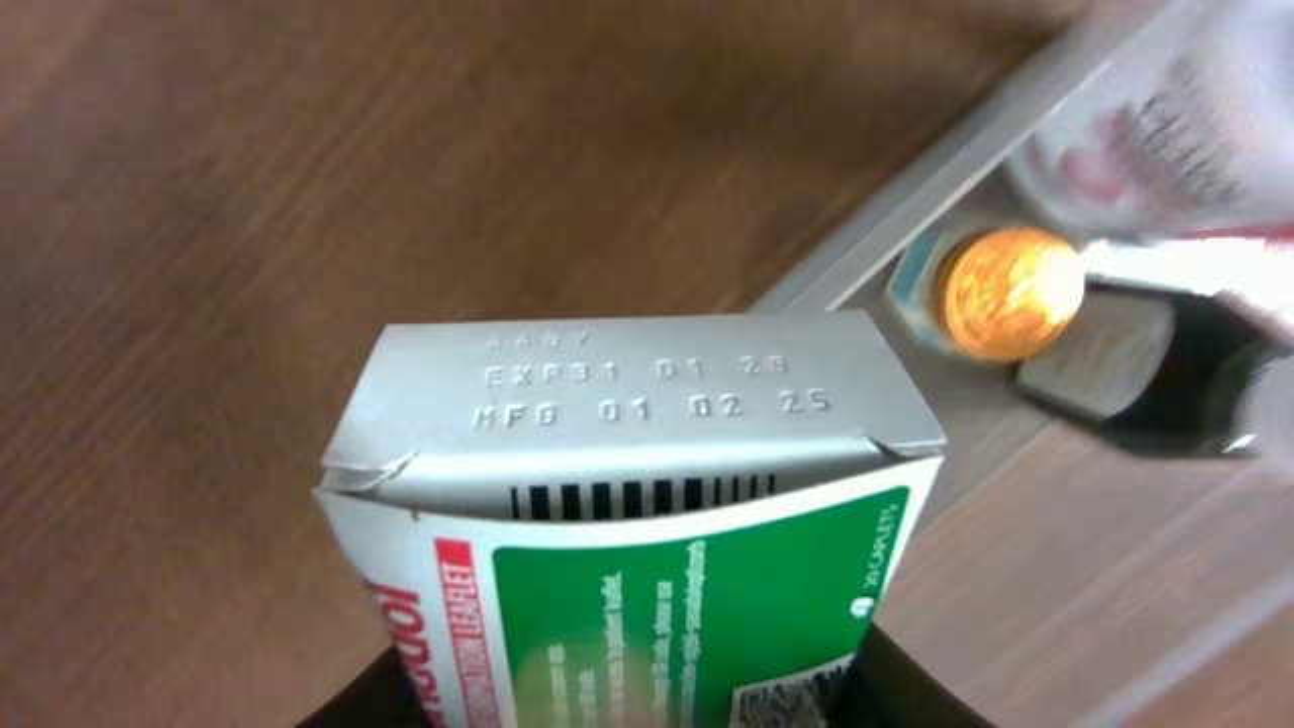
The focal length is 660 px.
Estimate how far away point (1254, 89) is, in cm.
13.8
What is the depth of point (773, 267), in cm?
24.6
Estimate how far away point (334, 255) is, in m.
0.248
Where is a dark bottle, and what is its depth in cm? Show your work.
Position in the image: (1157, 360)
Edge pixels: (1124, 450), (1167, 294)
Size in the image = √((1167 - 1124)² + (450 - 294)²) = 162 px
Real size ≈ 4.5 cm
Depth = focal length × real size / size in the image = 660 × 4.5 / 162 = 18.3 cm
